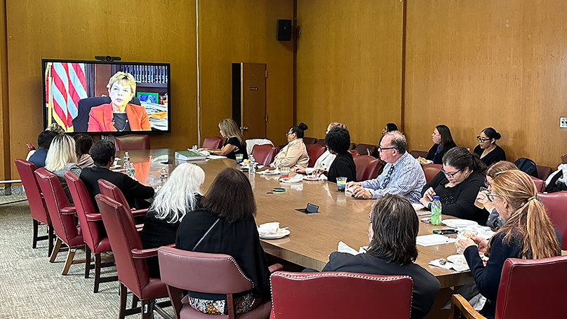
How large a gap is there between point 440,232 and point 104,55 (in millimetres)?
8419

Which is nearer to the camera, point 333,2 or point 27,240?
point 27,240

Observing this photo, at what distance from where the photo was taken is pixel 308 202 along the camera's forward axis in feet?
14.7

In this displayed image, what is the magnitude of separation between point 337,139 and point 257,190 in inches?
40.9

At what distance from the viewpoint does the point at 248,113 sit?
11563 millimetres

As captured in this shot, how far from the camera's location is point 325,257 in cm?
299

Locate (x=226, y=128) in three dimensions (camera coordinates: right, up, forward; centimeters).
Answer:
(-88, 47, 879)

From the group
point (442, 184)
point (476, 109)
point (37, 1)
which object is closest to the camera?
point (442, 184)

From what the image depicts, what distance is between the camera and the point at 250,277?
2.99 m

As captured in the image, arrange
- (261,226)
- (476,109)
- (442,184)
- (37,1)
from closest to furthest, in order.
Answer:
(261,226), (442,184), (476,109), (37,1)

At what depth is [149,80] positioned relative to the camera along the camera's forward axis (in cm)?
1049

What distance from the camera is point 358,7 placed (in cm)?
1043

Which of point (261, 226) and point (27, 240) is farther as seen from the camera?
point (27, 240)

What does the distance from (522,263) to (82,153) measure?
15.7ft

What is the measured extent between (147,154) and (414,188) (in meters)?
4.89

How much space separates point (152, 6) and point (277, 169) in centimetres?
582

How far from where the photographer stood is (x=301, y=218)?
392 cm

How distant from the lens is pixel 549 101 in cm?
707

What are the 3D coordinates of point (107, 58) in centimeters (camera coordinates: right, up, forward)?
(-313, 180, 1021)

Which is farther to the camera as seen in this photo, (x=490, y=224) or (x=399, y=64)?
(x=399, y=64)

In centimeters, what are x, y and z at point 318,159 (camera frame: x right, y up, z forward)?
(42, 0, 684)

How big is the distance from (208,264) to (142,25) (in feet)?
28.8

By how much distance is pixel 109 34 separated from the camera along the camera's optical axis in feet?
34.1
